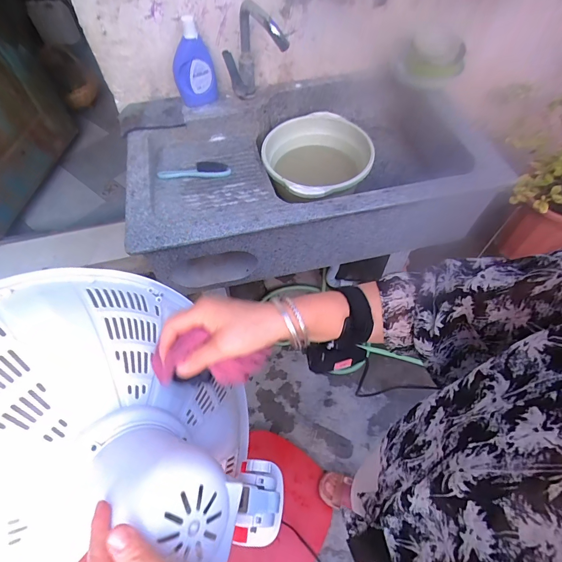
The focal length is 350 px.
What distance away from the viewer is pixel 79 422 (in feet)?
1.140

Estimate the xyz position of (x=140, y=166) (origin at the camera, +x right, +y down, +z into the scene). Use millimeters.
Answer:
(-340, -277, 838)

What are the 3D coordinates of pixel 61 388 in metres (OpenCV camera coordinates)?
(-0.224, 0.110, 0.352)

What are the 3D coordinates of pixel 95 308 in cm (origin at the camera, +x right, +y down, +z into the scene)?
(-22.6, 3.4, 42.1)

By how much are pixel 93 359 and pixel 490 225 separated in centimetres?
136.5

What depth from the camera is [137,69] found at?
35.84 inches

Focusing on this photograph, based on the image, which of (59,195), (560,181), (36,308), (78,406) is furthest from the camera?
(59,195)

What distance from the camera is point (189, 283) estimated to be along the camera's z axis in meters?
0.879

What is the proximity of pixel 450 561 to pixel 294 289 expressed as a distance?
1327 millimetres

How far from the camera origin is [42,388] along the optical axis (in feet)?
1.127

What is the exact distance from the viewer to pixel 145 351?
0.426m

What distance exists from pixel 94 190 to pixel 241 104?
1144mm

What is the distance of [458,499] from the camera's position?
0.249m

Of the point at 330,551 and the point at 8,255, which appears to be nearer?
the point at 330,551

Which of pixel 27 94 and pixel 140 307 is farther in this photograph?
pixel 27 94

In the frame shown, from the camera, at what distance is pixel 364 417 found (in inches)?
48.82

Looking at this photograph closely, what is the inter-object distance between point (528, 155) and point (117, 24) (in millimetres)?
1214

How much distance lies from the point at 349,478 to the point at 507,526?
1.025m

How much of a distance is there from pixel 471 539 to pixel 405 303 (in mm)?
205

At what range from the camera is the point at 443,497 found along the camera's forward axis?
26.1 cm

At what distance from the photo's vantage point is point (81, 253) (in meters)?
1.495

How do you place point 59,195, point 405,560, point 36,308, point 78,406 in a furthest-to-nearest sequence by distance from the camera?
1. point 59,195
2. point 36,308
3. point 78,406
4. point 405,560
